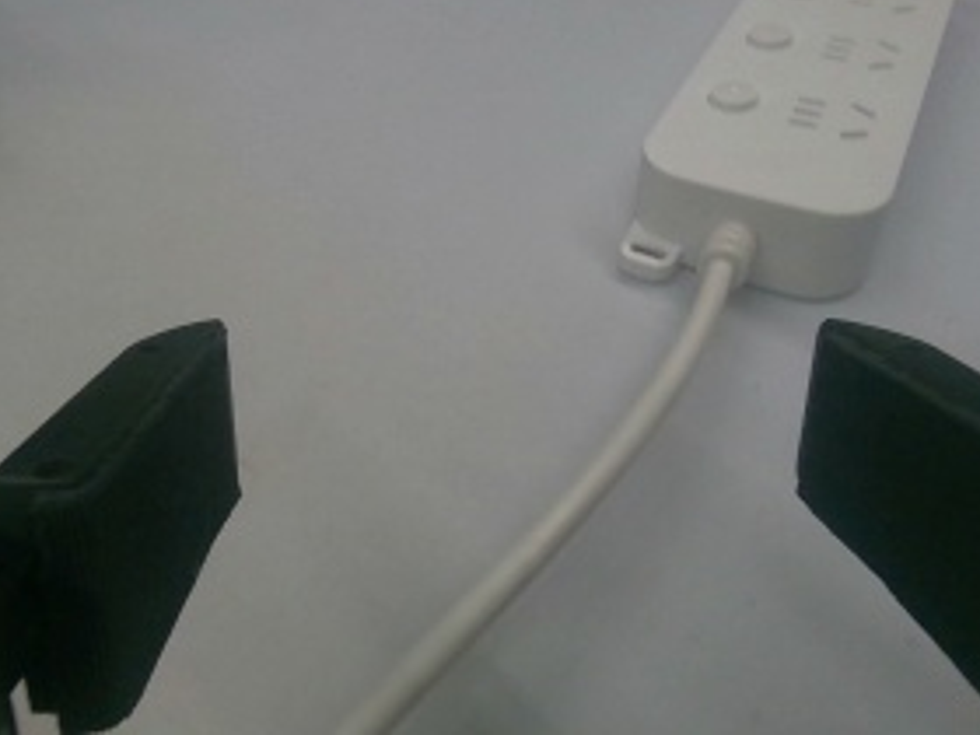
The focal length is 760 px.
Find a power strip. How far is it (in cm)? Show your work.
Position in the image: (775, 145)
Edge pixels: (693, 71), (907, 138)
Size in pixels = sqrt((907 - 693)**2 + (138 - 71)**2) = 224 px
Real size ~ 6.4 cm
Depth = focal length * real size / size in pixels = 760 * 6.4 / 224 = 21.7 cm
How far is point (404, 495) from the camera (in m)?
0.182
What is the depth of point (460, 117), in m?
0.293
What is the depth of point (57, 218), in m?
0.275
